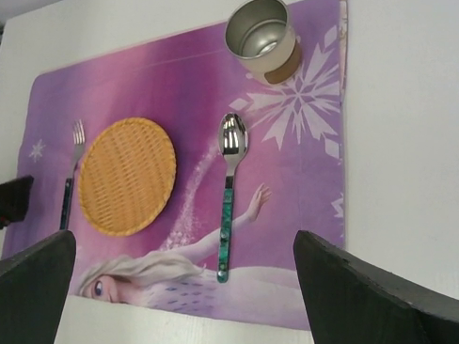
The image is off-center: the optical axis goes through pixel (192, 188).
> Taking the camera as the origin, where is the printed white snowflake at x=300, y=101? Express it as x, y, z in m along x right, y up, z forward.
(0.132, 0.107, 0.452)
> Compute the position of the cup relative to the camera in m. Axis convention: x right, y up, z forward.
(0.084, 0.190, 0.452)
